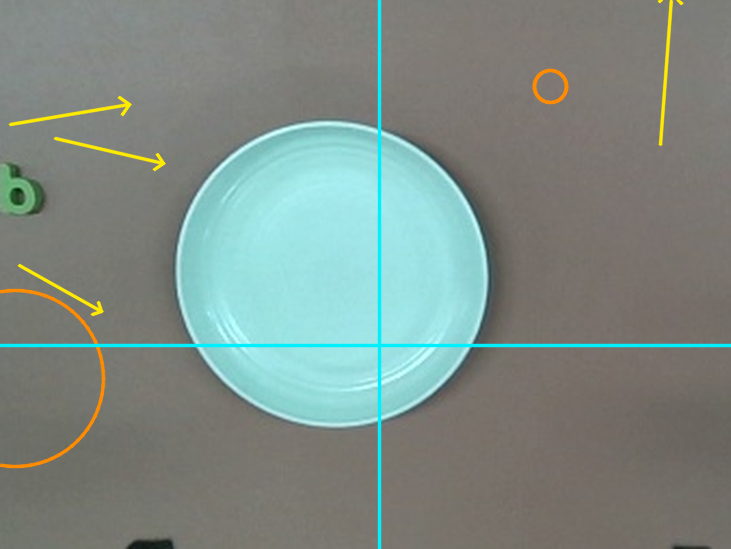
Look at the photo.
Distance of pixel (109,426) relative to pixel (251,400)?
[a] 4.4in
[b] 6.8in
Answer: [a] 4.4in
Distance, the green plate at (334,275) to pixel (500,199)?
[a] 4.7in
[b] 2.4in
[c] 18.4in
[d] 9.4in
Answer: [a] 4.7in
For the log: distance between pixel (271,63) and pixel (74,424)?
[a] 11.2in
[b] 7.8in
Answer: [a] 11.2in
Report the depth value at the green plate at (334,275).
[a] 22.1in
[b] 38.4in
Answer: [a] 22.1in
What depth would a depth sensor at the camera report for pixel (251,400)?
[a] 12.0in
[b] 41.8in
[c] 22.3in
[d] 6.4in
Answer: [c] 22.3in
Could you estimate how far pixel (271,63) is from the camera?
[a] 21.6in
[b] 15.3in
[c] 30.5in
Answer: [a] 21.6in
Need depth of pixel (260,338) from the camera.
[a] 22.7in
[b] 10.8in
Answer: [a] 22.7in
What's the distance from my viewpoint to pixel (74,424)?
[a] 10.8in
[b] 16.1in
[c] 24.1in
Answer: [c] 24.1in
